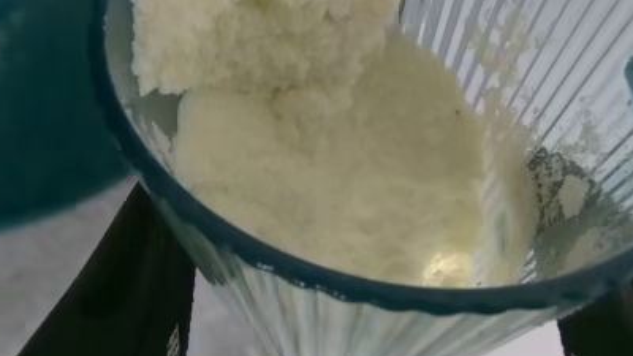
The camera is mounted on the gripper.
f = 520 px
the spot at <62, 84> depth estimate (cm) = 17.0
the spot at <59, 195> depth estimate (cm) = 15.3
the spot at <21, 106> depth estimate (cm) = 16.3
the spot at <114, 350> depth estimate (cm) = 7.3
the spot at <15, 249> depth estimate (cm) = 26.5
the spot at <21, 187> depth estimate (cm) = 15.0
